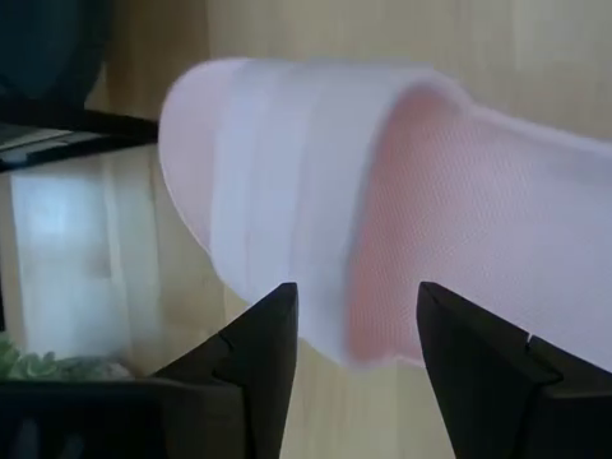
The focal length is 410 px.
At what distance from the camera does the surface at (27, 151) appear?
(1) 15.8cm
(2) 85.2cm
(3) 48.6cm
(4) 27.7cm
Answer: 4
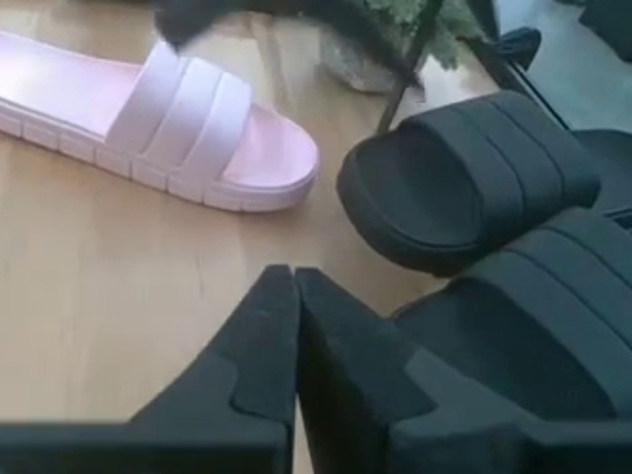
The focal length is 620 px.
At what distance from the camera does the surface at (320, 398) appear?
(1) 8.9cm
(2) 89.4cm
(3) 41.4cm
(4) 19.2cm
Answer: 1
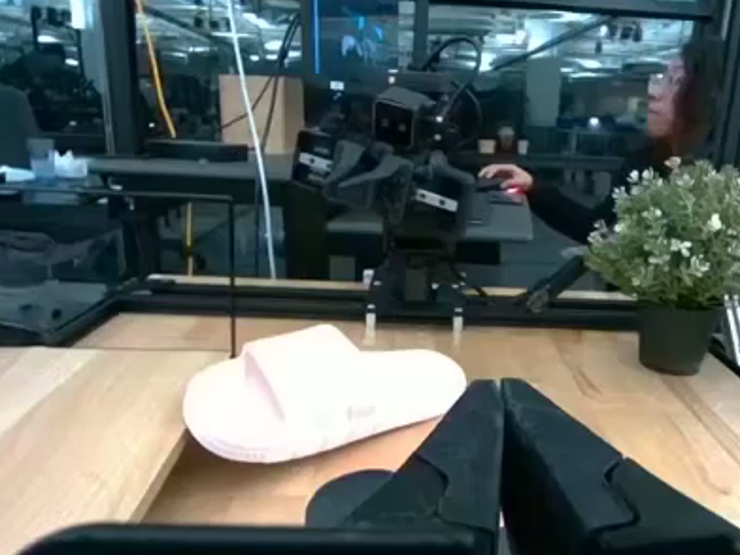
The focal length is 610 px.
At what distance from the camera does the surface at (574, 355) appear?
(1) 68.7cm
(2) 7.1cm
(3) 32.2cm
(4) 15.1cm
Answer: 1
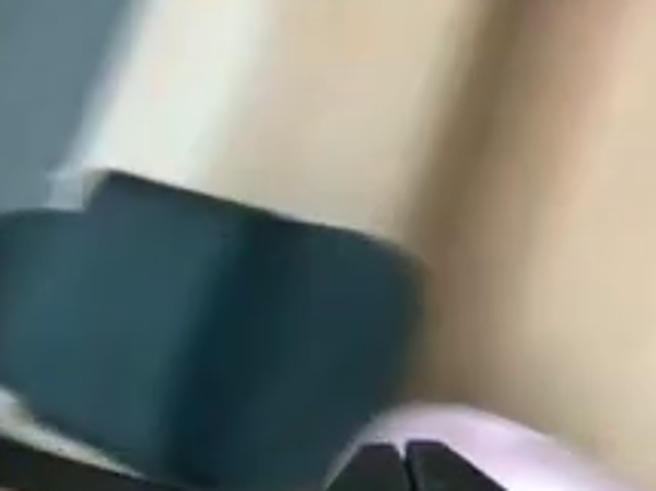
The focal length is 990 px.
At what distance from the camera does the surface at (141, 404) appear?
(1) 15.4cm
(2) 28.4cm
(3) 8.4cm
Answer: 2
